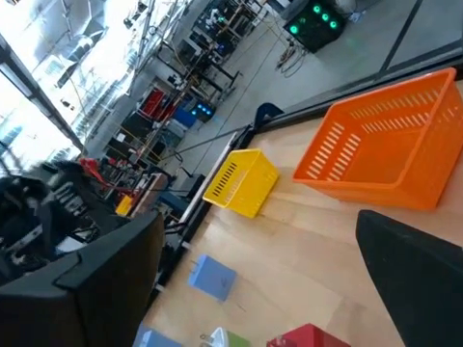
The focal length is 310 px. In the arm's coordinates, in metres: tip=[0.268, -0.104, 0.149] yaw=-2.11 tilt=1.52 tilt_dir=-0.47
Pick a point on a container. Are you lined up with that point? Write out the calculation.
Container: at (380, 159)
Spot straight below the gripper: below the image
Offset right in the image ≈ 0.034 m
Offset up in the image ≈ 0.216 m
Image right, in the arm's axes = (cos(yaw), sin(yaw)) = (cos(-2.11), sin(-2.11)) = (-0.513, -0.858)
Image up, in the arm's axes = (-sin(yaw), cos(yaw)) = (0.858, -0.513)
Move = offset right × image right + offset up × image up = 0.034 × (-0.513, -0.858) + 0.216 × (0.858, -0.513) = (0.168, -0.140) m
Target = tip + move = (0.268, -0.104) + (0.168, -0.140) = (0.436, -0.244) m
Distance to move = √(0.168² + (-0.140)²) = 0.219 m
Lined up (within 0.02 m)? 0.219 ≥ 0.02, so no
